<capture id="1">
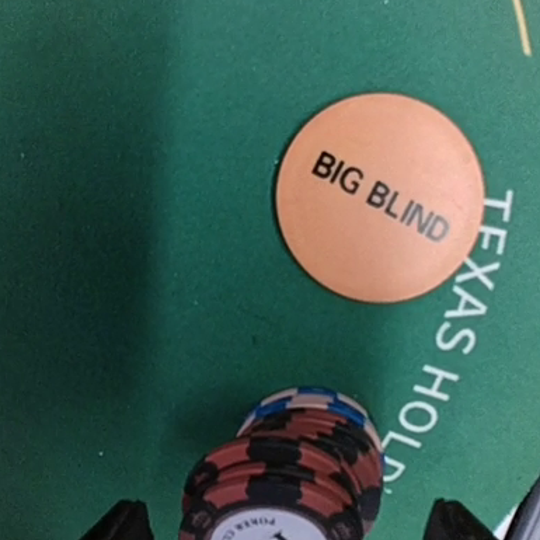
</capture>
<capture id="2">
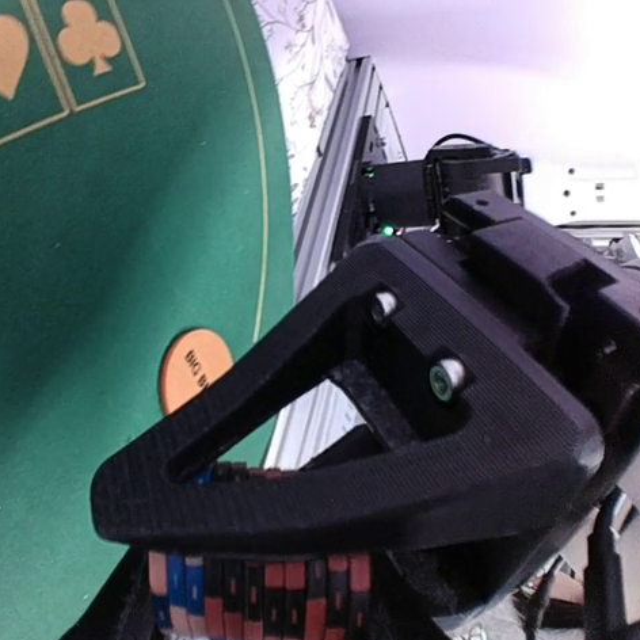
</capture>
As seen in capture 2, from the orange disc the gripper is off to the right.
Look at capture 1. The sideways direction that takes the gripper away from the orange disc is left.
